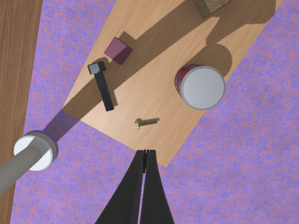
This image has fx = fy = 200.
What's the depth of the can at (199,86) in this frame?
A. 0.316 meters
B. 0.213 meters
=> A
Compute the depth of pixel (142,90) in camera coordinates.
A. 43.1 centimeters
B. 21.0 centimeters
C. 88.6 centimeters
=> A
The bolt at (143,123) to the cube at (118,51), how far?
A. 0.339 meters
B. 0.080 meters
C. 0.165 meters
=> C
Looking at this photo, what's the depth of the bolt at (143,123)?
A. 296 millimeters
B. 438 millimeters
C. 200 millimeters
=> B
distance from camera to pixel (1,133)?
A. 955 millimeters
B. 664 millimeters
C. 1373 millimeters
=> C
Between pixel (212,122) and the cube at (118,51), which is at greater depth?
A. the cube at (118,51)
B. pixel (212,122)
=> B
